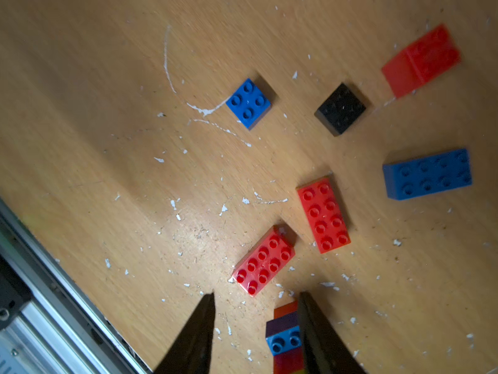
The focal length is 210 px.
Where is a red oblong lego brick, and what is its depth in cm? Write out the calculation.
Pixel: (270, 253)
Endpoints: (240, 285), (285, 239)
Size in pixels = √((285 − 240)² + (285 − 239)²) = 64 px
Actual size ≈ 6.5 cm
Depth = focal length × actual size ÷ size in pixels = 210 × 6.5 ÷ 64 = 21.3 cm
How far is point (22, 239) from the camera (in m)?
0.285
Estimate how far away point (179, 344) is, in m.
0.070
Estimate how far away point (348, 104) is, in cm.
18.8
